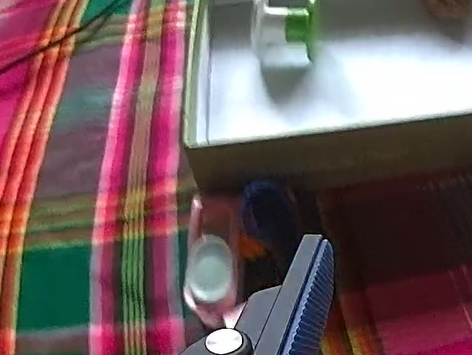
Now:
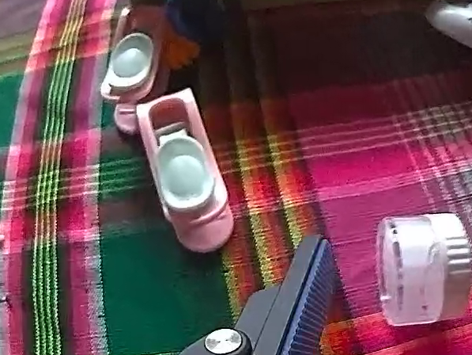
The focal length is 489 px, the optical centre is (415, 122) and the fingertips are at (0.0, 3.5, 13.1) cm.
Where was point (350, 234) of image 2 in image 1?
out of view
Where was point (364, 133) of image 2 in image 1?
[438, 325]
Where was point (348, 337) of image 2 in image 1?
out of view
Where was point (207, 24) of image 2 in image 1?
[281, 226]
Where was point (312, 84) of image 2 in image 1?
[387, 276]
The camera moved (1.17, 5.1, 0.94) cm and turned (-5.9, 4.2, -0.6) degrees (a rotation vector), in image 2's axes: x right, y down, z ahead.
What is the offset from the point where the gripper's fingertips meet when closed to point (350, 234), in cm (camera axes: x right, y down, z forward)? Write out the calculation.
Match in image 1: out of view, so can't triangulate
Depth by eye: about 13.5 cm
Right of the camera: about -1.9 cm
Down from the camera: about 3.2 cm
Offset = (right, down, depth) - fingertips = (-1.9, 3.2, 13.5) - (0.0, 3.5, 13.1) = (-1.9, -0.3, 0.4) cm
If I closed now, would that point be between the fingertips? maybe
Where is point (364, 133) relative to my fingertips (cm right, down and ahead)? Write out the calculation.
Match in image 1: (438, 325)
Lens distortion: too large to triangulate
Depth by eye: about 15.7 cm
Right of the camera = (x - centre x) * depth / focal length = (364 - 415) * 15.7 / 489 = -1.6 cm
Down from the camera = (y - centre y) * depth / focal length = (133 - 122) * 15.7 / 489 = 0.4 cm
Offset = (right, down, depth) - fingertips = (-1.6, 0.4, 15.7) - (0.0, 3.5, 13.1) = (-1.6, -3.1, 2.6) cm
If I closed now, would that point be between the fingertips? no
